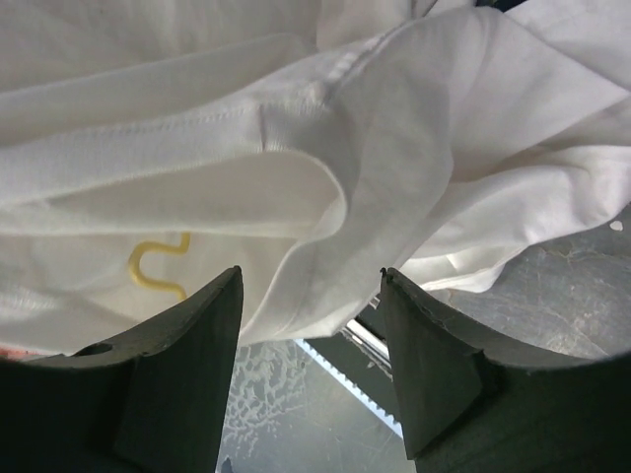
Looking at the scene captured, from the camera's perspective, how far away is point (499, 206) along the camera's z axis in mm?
221

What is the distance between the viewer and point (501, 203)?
220mm

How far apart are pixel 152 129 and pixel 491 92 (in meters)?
0.217

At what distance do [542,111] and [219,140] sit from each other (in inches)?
8.93

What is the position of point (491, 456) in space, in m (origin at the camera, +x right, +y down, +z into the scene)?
(0.030, 0.037, 0.065)

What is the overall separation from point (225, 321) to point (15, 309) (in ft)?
0.246

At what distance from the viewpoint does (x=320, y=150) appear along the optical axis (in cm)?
12.0

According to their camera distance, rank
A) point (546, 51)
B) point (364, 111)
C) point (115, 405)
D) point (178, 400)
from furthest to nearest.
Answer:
point (546, 51) > point (364, 111) > point (178, 400) > point (115, 405)

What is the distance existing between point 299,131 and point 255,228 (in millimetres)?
53

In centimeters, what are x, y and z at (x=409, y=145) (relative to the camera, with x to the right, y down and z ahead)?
(4.2, -4.1, 17.0)

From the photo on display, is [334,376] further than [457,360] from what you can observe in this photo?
Yes

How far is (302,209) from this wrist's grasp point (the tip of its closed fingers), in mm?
31

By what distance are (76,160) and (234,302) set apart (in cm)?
6.3

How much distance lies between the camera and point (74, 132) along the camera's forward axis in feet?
0.345

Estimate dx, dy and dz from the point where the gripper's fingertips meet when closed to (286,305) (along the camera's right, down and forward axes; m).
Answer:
(-0.011, 0.013, 0.017)

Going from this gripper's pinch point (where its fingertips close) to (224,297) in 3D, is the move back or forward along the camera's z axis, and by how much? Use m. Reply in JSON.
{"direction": "back", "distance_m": 0.033}

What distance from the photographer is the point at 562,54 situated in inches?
9.10

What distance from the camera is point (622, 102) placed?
0.787 ft

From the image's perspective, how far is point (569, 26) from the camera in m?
0.226

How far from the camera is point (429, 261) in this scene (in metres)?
0.333

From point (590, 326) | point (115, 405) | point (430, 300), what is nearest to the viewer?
point (115, 405)

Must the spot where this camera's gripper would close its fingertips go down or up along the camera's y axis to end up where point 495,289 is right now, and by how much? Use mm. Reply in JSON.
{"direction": "down", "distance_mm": 25}

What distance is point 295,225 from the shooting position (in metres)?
0.163

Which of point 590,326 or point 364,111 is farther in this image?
point 590,326

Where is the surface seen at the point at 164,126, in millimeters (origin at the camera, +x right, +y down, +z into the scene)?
(-44, -32, 111)

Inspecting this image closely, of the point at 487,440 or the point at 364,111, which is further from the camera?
the point at 364,111

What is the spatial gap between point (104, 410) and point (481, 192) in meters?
0.201
